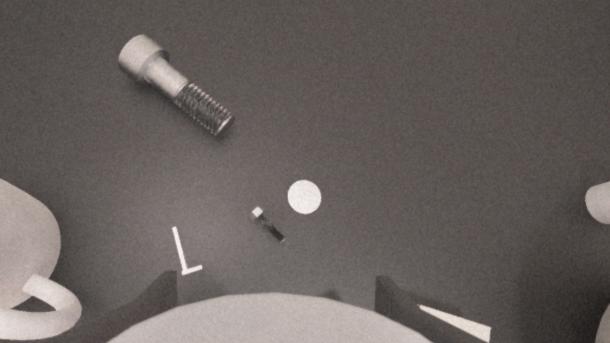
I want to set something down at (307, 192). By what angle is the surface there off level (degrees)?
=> 0
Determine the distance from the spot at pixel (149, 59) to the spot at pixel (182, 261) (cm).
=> 13.5
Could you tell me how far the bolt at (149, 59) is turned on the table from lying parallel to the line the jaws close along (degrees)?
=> 37
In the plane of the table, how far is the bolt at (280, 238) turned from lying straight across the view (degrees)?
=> 44
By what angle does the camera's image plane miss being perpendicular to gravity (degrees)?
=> 21
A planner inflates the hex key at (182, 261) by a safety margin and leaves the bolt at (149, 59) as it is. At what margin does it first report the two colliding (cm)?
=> 6.6
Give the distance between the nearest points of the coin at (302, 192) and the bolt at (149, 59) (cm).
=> 6.1
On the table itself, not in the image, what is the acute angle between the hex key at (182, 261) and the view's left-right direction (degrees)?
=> 71
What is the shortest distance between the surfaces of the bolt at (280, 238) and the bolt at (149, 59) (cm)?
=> 5.5
